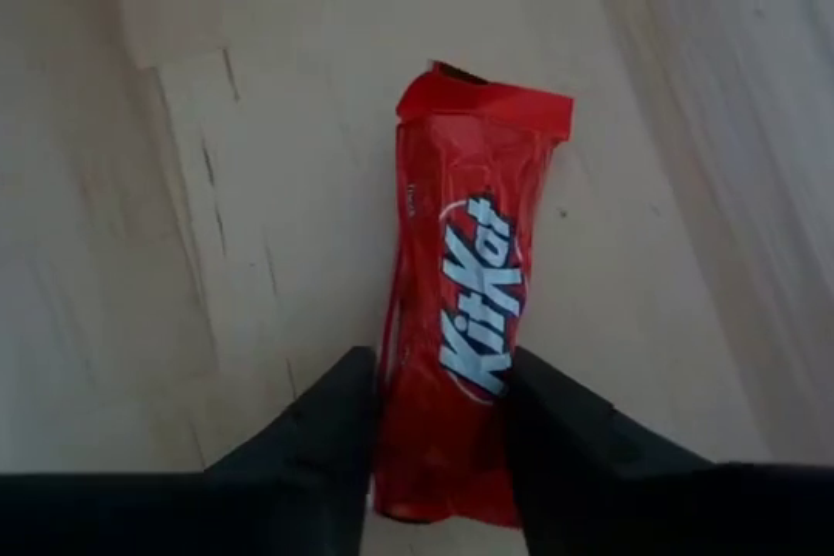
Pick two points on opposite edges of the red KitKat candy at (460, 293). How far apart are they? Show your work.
Actual size ≈ 8.2 cm
Edges: (431, 522), (488, 82)
Size in the image = √((488 - 431)² + (522 - 82)²) = 444 px
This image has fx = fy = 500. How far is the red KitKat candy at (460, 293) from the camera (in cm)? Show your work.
Depth = focal length · actual size / size in the image = 500 · 8.2 / 444 = 9.2 cm
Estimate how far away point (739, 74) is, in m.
0.12
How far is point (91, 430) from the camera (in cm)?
10.4
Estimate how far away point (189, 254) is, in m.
0.11
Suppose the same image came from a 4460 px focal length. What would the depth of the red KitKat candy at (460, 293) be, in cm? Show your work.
Depth = focal length · actual size / size in the image = 4460 · 8.2 / 444 = 82.4 cm
